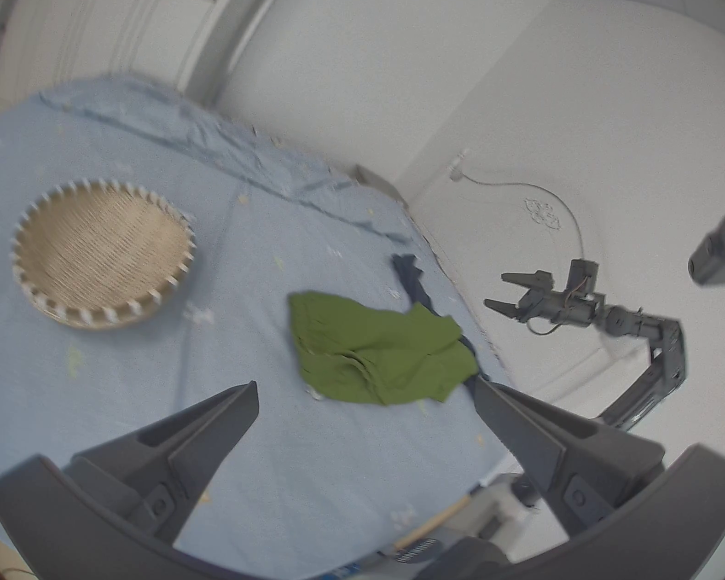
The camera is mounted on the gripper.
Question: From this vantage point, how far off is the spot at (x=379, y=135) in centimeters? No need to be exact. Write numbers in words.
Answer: one hundred fifty-nine centimetres

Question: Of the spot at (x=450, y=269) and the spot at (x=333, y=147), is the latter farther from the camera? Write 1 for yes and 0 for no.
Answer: 1

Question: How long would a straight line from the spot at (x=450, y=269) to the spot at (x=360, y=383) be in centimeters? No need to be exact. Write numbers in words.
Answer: one hundred one centimetres

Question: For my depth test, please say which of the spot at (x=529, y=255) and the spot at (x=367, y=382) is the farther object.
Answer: the spot at (x=529, y=255)

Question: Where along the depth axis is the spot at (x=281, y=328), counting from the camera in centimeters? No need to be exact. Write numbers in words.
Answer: forty-two centimetres

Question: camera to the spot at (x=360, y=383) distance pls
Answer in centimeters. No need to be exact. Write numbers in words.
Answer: forty-one centimetres

